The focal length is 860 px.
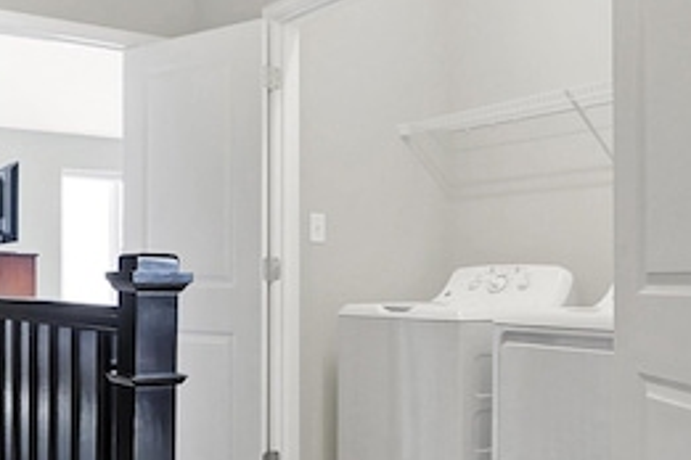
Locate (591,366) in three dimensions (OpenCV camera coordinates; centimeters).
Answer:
(70, 40, 256)

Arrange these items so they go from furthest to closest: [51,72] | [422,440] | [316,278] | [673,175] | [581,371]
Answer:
1. [51,72]
2. [316,278]
3. [422,440]
4. [581,371]
5. [673,175]

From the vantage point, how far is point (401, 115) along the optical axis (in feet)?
12.9

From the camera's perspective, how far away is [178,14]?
150 inches

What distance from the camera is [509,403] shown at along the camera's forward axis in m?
2.77

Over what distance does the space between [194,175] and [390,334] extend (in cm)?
102

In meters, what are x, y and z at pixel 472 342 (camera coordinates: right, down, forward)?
(0.42, 0.38, 2.96)

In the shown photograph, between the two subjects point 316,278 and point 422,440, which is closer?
point 422,440

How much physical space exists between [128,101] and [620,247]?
2.38 metres

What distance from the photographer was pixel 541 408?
2668 millimetres

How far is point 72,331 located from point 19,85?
198 inches

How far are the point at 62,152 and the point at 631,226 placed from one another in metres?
6.48

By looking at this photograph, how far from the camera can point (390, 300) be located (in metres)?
3.86

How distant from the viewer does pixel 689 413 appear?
167cm

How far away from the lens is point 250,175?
3272 mm

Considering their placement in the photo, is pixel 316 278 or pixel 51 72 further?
pixel 51 72

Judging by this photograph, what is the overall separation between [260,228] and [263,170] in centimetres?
22

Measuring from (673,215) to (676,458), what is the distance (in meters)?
0.47

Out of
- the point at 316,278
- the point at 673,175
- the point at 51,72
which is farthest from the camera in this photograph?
the point at 51,72

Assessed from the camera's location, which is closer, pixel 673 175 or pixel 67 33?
pixel 673 175

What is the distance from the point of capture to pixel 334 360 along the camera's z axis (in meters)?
3.63

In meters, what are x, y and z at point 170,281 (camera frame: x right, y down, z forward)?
(-0.31, 0.09, 1.48)

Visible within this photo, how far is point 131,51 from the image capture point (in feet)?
12.0
